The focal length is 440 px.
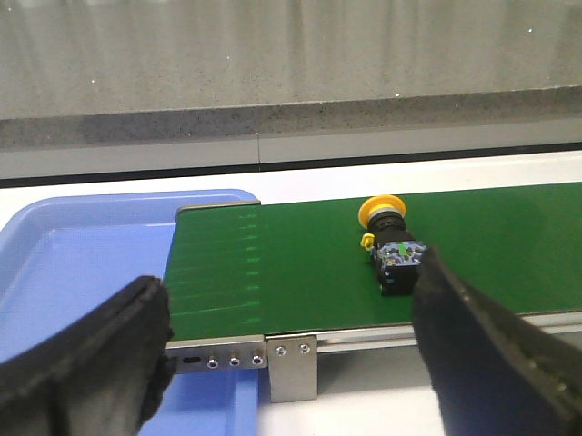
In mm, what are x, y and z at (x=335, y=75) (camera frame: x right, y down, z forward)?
(60, -169, 619)

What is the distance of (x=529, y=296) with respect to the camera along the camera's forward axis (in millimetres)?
315

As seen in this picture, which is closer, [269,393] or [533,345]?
[533,345]

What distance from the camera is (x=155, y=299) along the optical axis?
102 mm

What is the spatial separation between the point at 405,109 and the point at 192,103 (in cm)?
26.3

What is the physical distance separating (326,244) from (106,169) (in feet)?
1.137

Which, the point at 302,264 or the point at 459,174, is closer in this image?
the point at 302,264

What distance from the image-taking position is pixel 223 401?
12.91 inches

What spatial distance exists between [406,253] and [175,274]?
17.5cm

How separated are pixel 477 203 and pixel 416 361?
15.1cm

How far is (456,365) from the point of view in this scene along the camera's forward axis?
9.3 centimetres

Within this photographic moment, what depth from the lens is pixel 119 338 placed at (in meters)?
0.087

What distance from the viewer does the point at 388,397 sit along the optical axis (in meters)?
0.333

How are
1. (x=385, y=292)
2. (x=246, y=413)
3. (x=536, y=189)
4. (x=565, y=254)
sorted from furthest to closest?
(x=536, y=189)
(x=565, y=254)
(x=385, y=292)
(x=246, y=413)

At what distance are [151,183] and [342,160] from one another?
0.827 ft

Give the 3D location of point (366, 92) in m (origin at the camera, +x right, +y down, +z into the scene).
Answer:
(0.095, -0.134, 0.566)

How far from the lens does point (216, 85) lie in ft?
1.952

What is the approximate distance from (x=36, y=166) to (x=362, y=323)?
470 mm

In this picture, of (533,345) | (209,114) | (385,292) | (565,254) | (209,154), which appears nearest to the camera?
(533,345)

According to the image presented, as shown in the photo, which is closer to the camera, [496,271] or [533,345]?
[533,345]

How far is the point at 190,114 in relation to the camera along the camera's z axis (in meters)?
0.538

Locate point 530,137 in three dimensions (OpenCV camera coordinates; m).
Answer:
(0.323, -0.081, 0.607)

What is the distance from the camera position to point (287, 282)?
0.334 meters
